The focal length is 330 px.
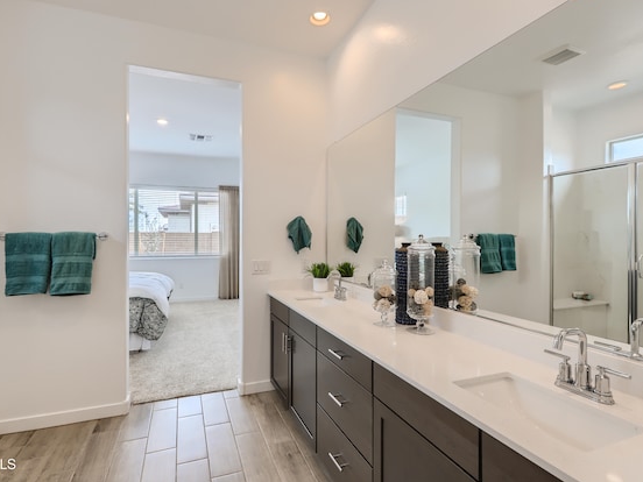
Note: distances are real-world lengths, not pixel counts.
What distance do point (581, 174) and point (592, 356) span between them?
62 cm

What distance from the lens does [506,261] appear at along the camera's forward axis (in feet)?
4.96

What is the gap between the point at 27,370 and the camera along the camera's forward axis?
217cm

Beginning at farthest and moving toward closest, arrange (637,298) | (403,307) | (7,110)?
(7,110) > (403,307) > (637,298)

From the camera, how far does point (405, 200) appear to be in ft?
7.00

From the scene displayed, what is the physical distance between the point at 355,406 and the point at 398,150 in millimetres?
1544

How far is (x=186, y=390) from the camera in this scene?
2.76 m

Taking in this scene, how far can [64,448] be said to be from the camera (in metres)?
1.99

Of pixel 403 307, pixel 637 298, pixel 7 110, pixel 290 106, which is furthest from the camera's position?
pixel 290 106

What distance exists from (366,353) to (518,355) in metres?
0.60

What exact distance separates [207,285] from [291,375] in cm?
497

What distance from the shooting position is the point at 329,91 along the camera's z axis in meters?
2.99

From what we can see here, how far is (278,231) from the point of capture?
9.37 ft

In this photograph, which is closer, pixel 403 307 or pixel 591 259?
pixel 591 259

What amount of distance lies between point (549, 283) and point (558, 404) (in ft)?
1.61

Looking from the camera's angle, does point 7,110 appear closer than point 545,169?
No

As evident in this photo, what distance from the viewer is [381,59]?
2.24m

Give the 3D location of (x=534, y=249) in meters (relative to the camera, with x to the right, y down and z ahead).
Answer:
(0.87, 0.04, 1.40)

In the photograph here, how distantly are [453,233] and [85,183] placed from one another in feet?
8.10

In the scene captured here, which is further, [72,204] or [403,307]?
[72,204]

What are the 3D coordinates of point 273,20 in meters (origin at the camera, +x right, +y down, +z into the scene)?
(-0.36, -1.64, 2.43)

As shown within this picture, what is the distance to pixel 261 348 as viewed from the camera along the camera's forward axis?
2.81 metres

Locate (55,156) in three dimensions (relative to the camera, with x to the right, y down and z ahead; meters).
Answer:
(-1.86, -0.59, 2.22)
